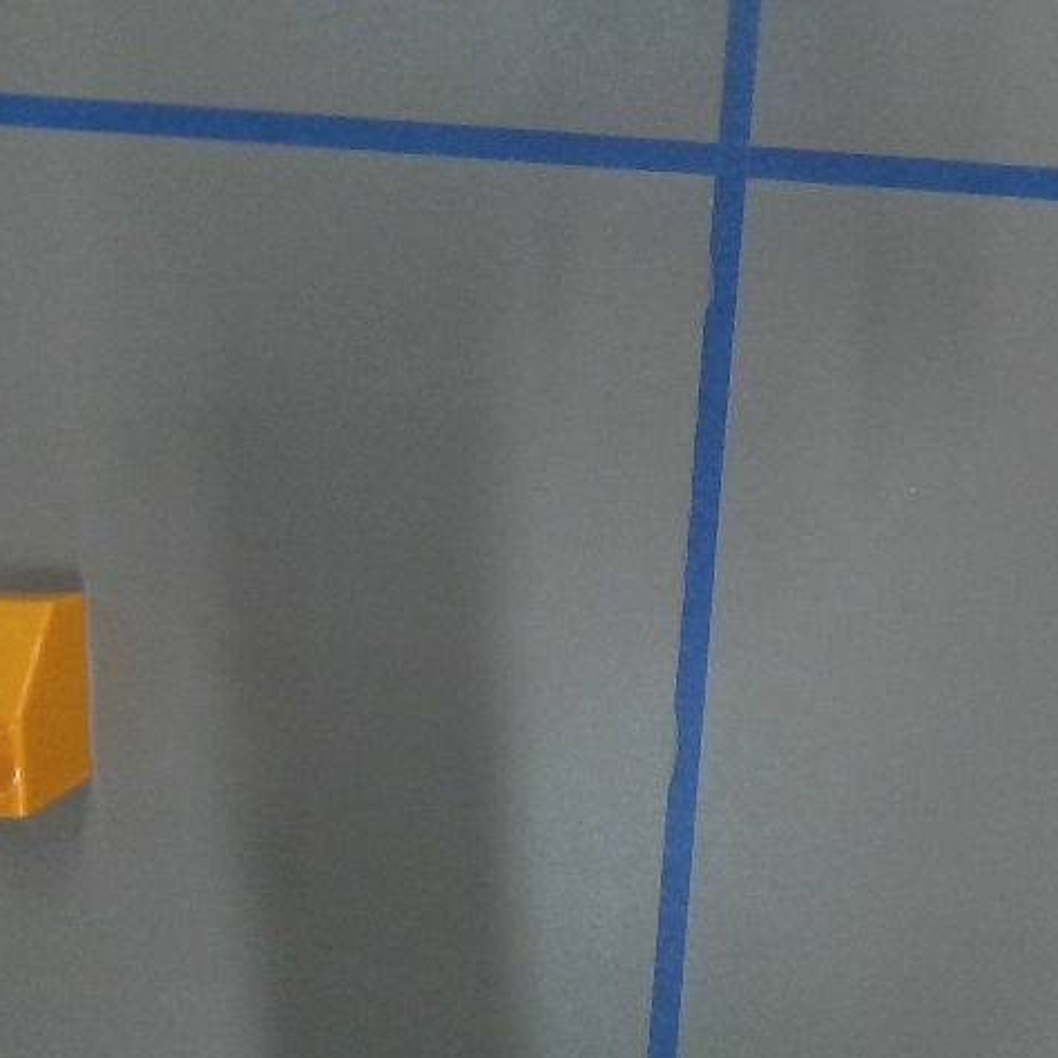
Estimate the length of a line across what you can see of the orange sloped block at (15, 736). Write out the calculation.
Real size ≈ 6.8 cm
Opposite edges: (15, 594), (15, 818)
Apparent size = 818 − 594 = 224 px
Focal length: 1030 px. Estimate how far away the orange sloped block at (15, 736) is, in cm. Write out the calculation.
Distance from the camera = focal length × real size ÷ apparent size = 1030 × 6.8 ÷ 224 = 31.3 cm
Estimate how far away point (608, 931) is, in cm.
35.6
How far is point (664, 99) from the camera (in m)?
0.327
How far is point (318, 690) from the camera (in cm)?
34.5
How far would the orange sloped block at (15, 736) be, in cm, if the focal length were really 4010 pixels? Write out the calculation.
Distance from the camera = focal length × real size ÷ apparent size = 4010 × 6.8 ÷ 224 = 121.7 cm
